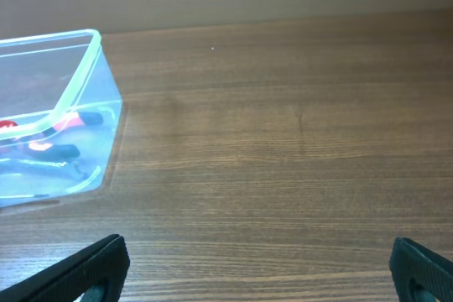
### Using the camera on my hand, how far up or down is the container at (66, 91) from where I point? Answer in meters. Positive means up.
0.018

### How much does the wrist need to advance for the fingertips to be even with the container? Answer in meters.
0.169

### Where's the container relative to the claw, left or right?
left

